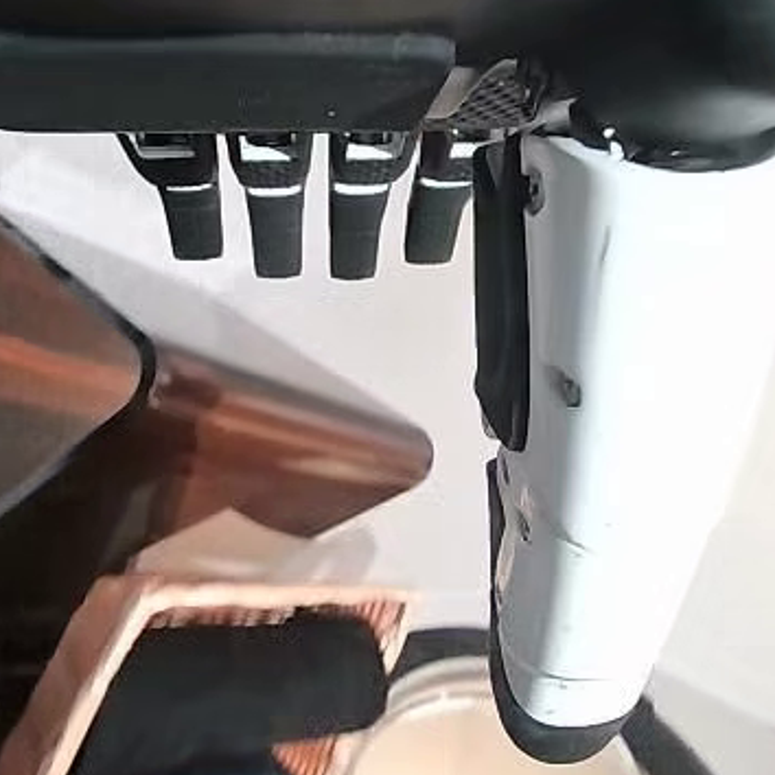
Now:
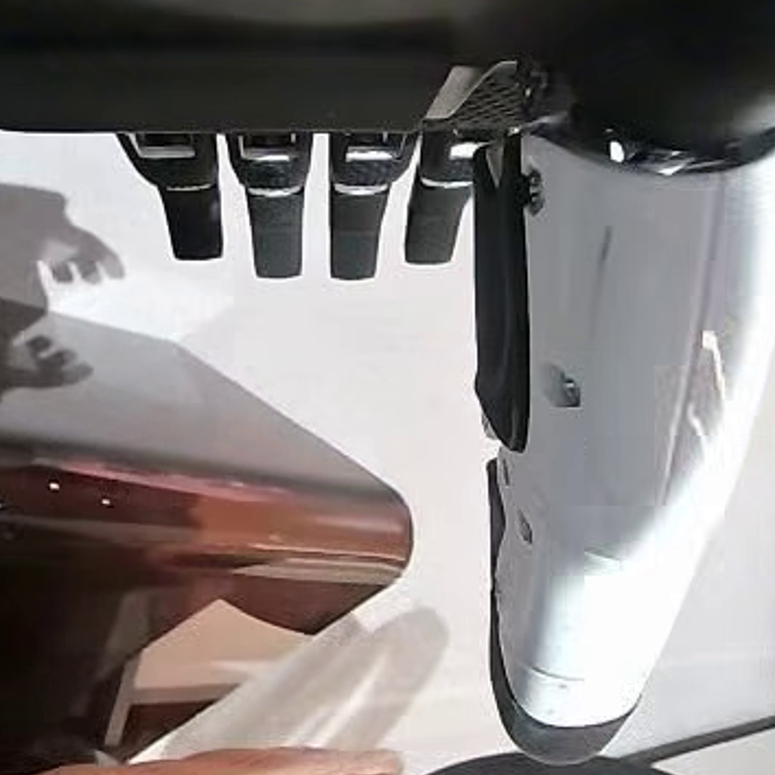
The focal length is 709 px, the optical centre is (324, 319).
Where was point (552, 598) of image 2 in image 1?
on the gripper
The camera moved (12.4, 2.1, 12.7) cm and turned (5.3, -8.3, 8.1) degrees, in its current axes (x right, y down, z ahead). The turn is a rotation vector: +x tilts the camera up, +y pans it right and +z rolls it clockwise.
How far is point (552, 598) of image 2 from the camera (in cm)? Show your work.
Match in image 1: it moves with the camera, so can't triangulate
Depth by eye ≈ 9.3 cm
